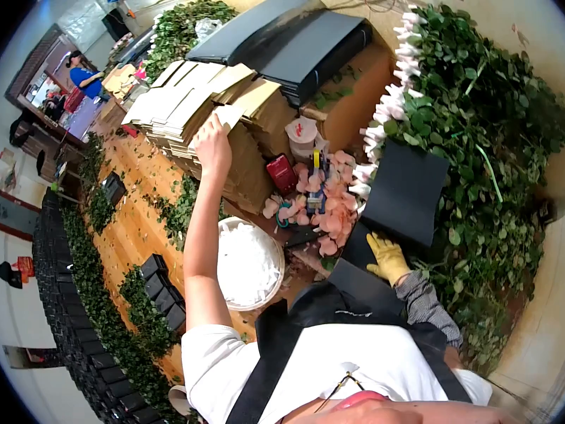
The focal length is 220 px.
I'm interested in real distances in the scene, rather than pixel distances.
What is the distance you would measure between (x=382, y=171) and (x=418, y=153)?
5.32 inches

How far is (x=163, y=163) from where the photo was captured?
7.195ft

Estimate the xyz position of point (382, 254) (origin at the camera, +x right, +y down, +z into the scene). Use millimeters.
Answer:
(277, 119, 551)

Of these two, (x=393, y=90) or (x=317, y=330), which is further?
(x=393, y=90)

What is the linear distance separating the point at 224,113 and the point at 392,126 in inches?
18.82

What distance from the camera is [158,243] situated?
1.938 meters

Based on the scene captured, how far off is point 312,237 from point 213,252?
1.238ft

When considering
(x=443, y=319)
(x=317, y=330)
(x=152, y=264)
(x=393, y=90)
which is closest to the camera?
(x=317, y=330)

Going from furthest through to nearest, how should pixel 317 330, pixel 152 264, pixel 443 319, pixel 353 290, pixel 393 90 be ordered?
1. pixel 152 264
2. pixel 393 90
3. pixel 353 290
4. pixel 443 319
5. pixel 317 330

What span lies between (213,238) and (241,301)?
912mm

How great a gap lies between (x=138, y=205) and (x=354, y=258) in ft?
7.924

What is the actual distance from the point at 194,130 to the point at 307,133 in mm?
332

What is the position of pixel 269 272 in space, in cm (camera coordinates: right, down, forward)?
(-7.7, 34.5, 121.6)

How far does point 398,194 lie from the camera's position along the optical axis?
0.545 metres

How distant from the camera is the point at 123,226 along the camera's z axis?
2.094m

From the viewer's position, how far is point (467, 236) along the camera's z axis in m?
0.557

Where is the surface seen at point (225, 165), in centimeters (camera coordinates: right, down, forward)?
(-11.9, -9.6, 43.3)

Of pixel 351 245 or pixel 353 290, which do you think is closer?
pixel 353 290

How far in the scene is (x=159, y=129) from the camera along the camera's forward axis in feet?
1.765

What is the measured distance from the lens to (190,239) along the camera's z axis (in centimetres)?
41.7

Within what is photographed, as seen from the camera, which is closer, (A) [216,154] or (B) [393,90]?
(A) [216,154]

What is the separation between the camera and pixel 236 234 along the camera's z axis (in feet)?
4.400

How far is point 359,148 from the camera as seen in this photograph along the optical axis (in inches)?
31.04
